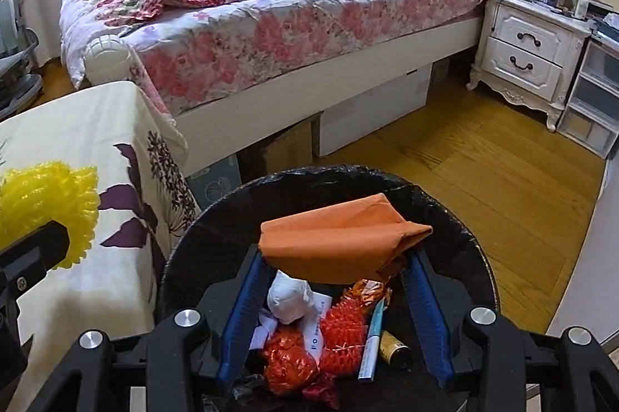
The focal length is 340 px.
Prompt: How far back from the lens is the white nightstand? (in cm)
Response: 135.8

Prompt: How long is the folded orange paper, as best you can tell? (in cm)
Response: 5.4

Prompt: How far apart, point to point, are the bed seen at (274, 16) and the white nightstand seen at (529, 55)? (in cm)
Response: 125.1

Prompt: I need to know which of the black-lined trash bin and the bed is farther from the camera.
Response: bed

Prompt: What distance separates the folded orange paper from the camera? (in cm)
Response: 10.9

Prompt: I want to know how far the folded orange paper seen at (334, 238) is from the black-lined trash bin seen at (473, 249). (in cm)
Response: 20.8

